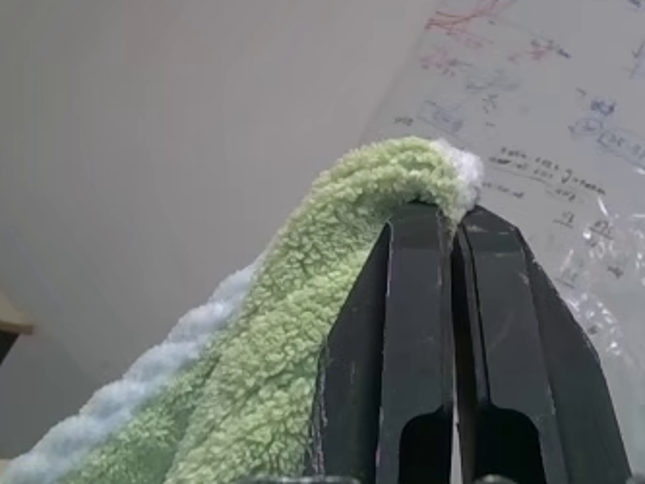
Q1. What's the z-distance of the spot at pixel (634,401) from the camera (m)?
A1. 1.07

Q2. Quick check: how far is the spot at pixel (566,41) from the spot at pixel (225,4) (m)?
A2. 0.74

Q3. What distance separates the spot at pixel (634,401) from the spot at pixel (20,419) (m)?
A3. 1.26

